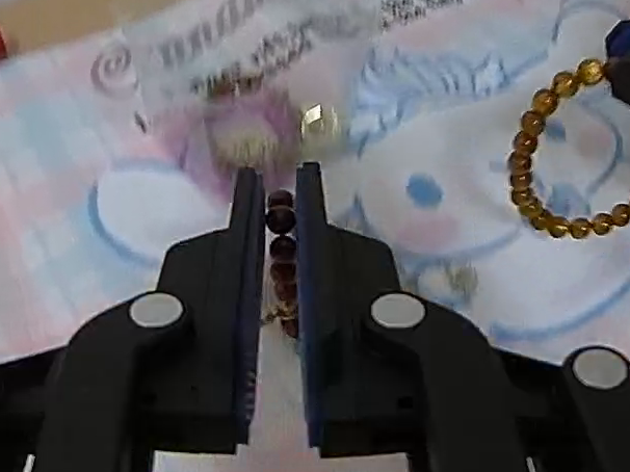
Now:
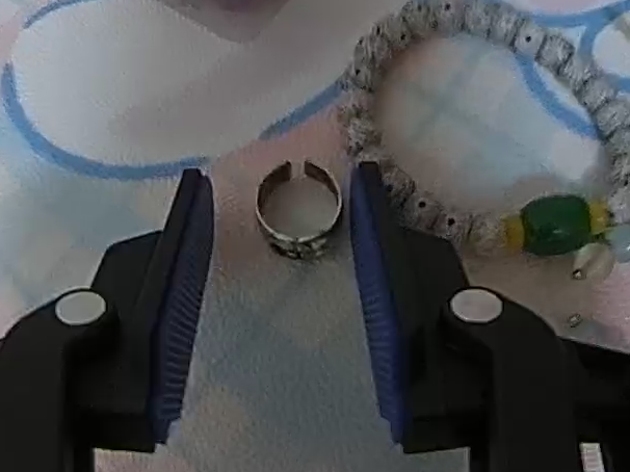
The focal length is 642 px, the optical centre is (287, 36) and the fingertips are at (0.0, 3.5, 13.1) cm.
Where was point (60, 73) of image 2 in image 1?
[126, 201]
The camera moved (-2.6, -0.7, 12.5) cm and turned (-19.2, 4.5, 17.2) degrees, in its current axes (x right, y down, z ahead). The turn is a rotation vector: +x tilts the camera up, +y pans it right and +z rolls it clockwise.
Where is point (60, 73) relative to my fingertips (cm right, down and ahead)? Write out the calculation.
Same point in image 1: (126, 201)
Lens distortion: too large to triangulate
Estimated depth ≈ 15.9 cm
Right of the camera ≈ -5.9 cm
Down from the camera ≈ 1.0 cm
Offset = (right, down, depth) - fingertips = (-5.9, 1.0, 15.9) - (0.0, 3.5, 13.1) = (-5.9, -2.5, 2.8) cm
If I closed now, would that point be between the fingertips? no
